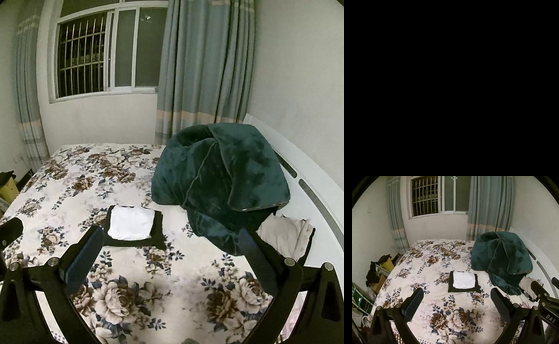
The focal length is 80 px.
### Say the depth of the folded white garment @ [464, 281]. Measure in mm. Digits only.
748

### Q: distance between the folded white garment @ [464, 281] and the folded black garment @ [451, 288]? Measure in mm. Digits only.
144

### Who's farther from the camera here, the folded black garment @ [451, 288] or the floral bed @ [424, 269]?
floral bed

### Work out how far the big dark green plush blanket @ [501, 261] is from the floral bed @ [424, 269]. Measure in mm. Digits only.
923

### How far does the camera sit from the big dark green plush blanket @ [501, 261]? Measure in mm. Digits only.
847

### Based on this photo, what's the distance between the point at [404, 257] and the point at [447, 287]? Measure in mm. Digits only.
898

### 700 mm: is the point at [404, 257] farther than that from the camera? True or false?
True

